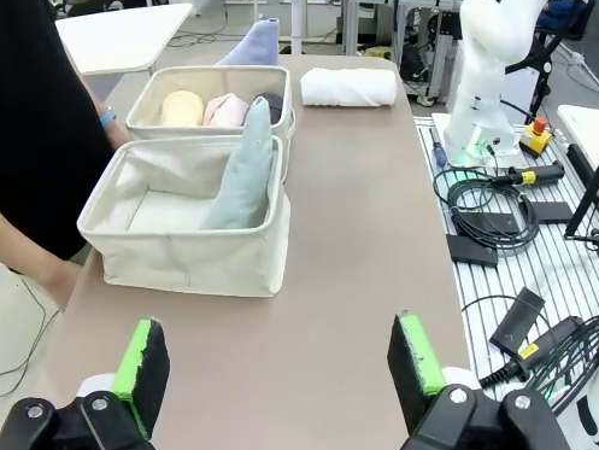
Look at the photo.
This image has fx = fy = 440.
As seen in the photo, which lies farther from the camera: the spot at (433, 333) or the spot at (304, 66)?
spot at (304, 66)
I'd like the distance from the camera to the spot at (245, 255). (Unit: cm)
56.0
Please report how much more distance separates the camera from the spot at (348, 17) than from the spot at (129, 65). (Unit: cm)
105.2
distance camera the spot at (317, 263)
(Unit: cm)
67.1
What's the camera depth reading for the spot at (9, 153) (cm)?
58.5
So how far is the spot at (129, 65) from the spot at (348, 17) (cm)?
147.6
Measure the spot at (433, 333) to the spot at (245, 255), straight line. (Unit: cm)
28.5
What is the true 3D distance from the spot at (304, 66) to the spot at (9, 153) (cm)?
78.5
